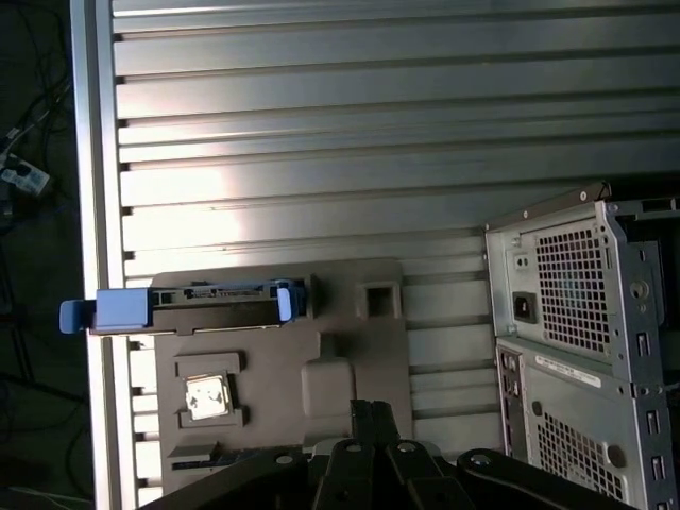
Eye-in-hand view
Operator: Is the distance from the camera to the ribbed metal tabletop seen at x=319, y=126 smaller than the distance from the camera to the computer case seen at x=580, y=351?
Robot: no
